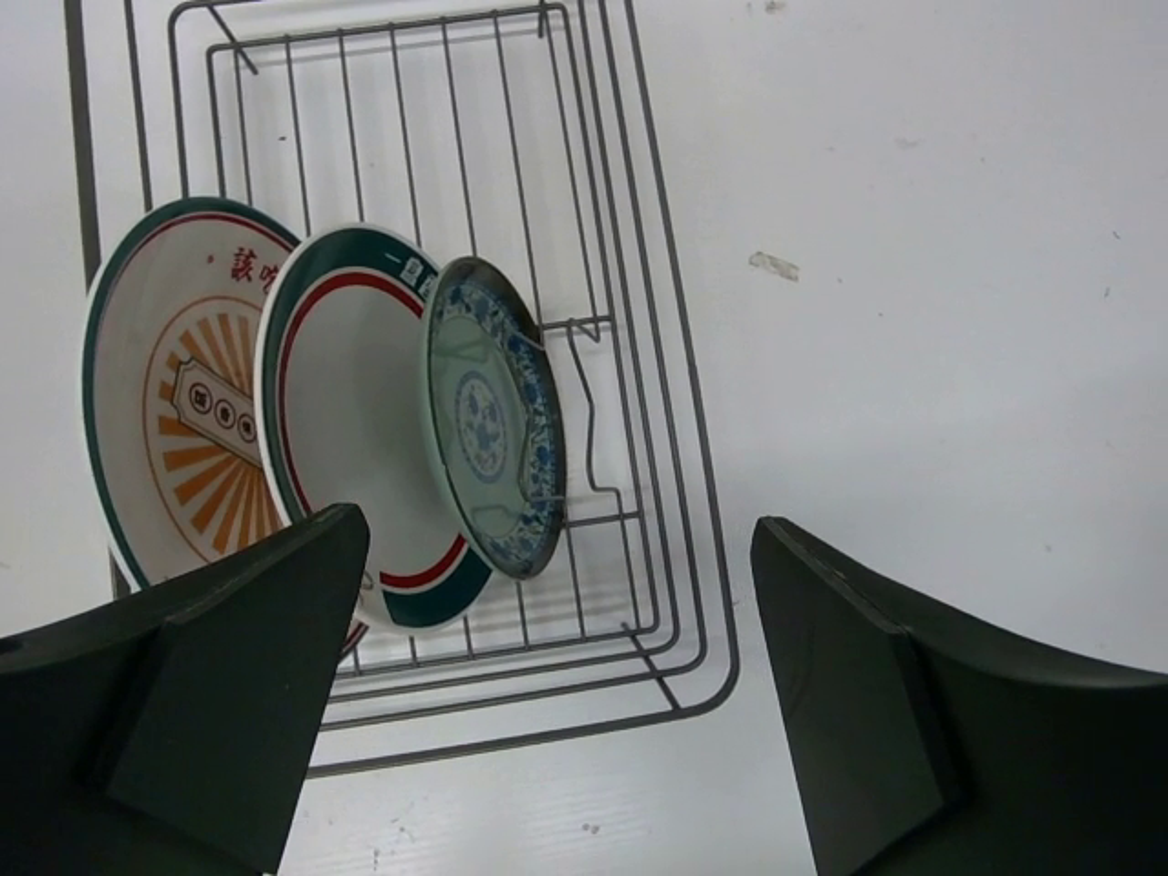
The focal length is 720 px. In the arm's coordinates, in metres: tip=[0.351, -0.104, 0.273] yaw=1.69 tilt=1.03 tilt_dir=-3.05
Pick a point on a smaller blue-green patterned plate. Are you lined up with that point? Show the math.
Smaller blue-green patterned plate: pixel (497, 451)
Spot straight below the gripper: (554, 537)
Error right in the picture ≈ -0.027 m
Error up in the picture ≈ 0.041 m
Picture right, in the arm's axes = (cos(yaw), sin(yaw)) = (cos(1.69), sin(1.69)) = (-0.119, 0.993)
Picture up, in the arm's axes = (-sin(yaw), cos(yaw)) = (-0.993, -0.119)
Move = error right × picture right + error up × picture up = -0.027 × (-0.119, 0.993) + 0.041 × (-0.993, -0.119) = (-0.037, -0.032) m
Goal = tip + move = (0.351, -0.104) + (-0.037, -0.032) = (0.314, -0.136) m
Length of the move = √((-0.037)² + (-0.032)²) = 0.049 m
Lined up (within 0.02 m)? 0.049 ≥ 0.02, so no
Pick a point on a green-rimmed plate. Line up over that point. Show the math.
Green-rimmed plate: pixel (338, 418)
Spot straight below the gripper: (554, 537)
Error right in the picture ≈ -0.088 m
Error up in the picture ≈ 0.046 m
Picture right, in the arm's axes = (cos(yaw), sin(yaw)) = (cos(1.69), sin(1.69)) = (-0.119, 0.993)
Picture up, in the arm's axes = (-sin(yaw), cos(yaw)) = (-0.993, -0.119)
Move = error right × picture right + error up × picture up = -0.088 × (-0.119, 0.993) + 0.046 × (-0.993, -0.119) = (-0.035, -0.093) m
Goal = tip + move = (0.351, -0.104) + (-0.035, -0.093) = (0.316, -0.197) m
Length of the move = √((-0.035)² + (-0.093)²) = 0.099 m
Already lined up (within 0.02 m)? 0.099 ≥ 0.02, so no
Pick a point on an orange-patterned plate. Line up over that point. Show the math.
Orange-patterned plate: pixel (179, 291)
Spot straight below the gripper: (554, 537)
Error right in the picture ≈ -0.144 m
Error up in the picture ≈ 0.091 m
Picture right, in the arm's axes = (cos(yaw), sin(yaw)) = (cos(1.69), sin(1.69)) = (-0.119, 0.993)
Picture up, in the arm's axes = (-sin(yaw), cos(yaw)) = (-0.993, -0.119)
Move = error right × picture right + error up × picture up = -0.144 × (-0.119, 0.993) + 0.091 × (-0.993, -0.119) = (-0.073, -0.154) m
Goal = tip + move = (0.351, -0.104) + (-0.073, -0.154) = (0.278, -0.258) m
Length of the move = √((-0.073)² + (-0.154)²) = 0.170 m
Already lined up (within 0.02 m)? 0.170 ≥ 0.02, so no
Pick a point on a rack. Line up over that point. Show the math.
Rack: pixel (484, 132)
Spot straight below the gripper: (554, 537)
Error right in the picture ≈ -0.045 m
Error up in the picture ≈ 0.242 m
Picture right, in the arm's axes = (cos(yaw), sin(yaw)) = (cos(1.69), sin(1.69)) = (-0.119, 0.993)
Picture up, in the arm's axes = (-sin(yaw), cos(yaw)) = (-0.993, -0.119)
Move = error right × picture right + error up × picture up = -0.045 × (-0.119, 0.993) + 0.242 × (-0.993, -0.119) = (-0.235, -0.073) m
Goal = tip + move = (0.351, -0.104) + (-0.235, -0.073) = (0.116, -0.177) m
Length of the move = √((-0.235)² + (-0.073)²) = 0.246 m
Already lined up (within 0.02 m)? 0.246 ≥ 0.02, so no
